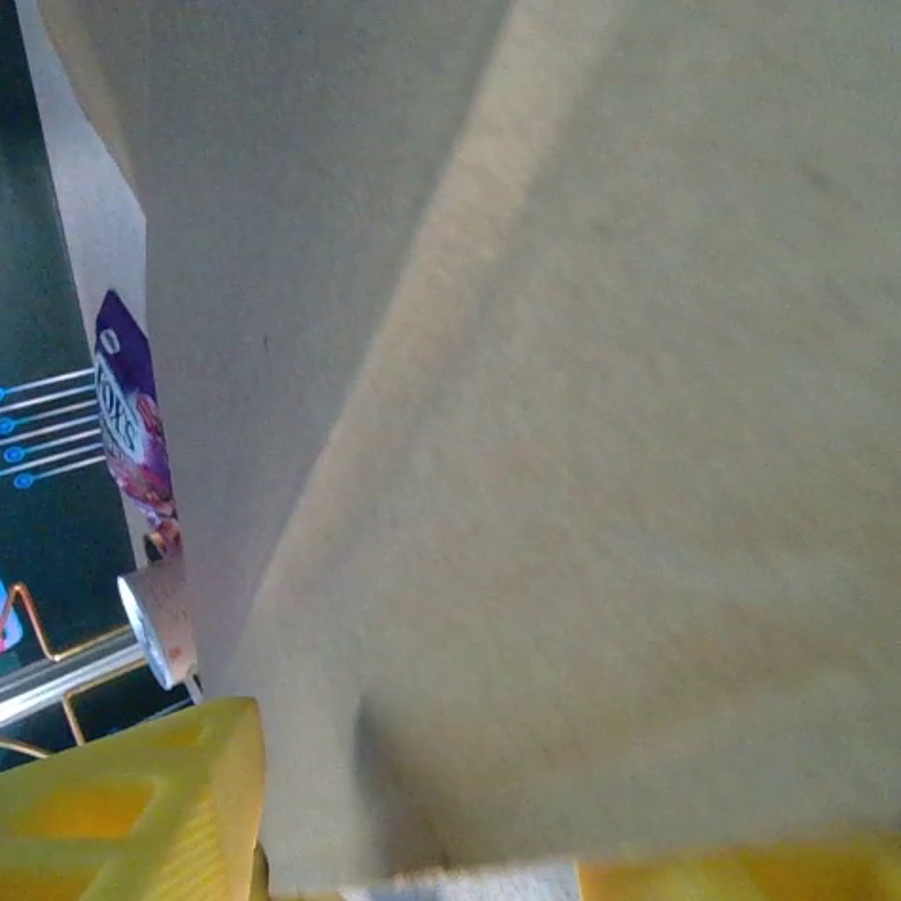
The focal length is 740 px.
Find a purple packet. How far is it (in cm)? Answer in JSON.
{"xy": [135, 440], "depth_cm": 44.2}
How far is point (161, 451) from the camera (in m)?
0.432
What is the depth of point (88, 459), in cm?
73.5
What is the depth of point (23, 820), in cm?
6.5
